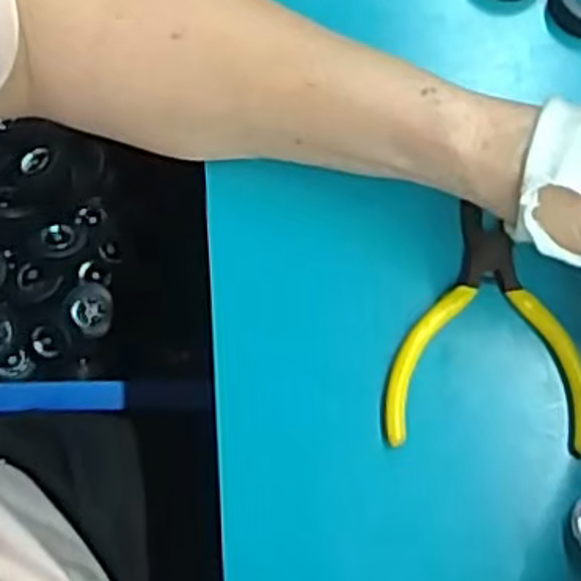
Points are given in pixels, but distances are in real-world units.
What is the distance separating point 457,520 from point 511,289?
9.3cm

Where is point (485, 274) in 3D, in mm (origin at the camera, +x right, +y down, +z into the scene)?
(82, -7, 380)

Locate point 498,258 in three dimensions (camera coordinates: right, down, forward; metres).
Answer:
(0.087, -0.013, 0.381)

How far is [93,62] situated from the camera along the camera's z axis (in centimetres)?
36.4

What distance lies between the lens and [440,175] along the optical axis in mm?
335

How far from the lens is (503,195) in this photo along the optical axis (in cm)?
32.1

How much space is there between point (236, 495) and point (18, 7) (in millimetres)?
210

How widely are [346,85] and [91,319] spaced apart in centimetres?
33.7

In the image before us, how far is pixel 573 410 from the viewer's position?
1.199ft

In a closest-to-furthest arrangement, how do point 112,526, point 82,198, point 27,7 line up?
point 27,7, point 112,526, point 82,198

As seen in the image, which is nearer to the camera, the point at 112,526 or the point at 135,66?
the point at 135,66

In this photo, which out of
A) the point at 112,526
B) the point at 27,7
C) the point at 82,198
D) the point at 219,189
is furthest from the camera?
the point at 82,198

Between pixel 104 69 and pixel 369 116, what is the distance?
0.356 feet

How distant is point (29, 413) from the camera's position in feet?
1.828

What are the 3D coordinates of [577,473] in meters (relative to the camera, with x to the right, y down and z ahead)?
(0.112, 0.071, 0.360)

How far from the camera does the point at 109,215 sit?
63.8cm

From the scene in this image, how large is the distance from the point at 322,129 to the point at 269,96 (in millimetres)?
24

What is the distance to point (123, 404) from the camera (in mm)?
567

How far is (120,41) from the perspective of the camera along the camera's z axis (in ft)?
1.173

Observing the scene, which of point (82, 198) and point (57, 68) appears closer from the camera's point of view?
point (57, 68)

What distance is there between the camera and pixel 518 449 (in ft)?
1.205

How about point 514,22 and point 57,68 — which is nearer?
point 57,68

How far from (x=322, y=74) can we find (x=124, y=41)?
8.0 centimetres
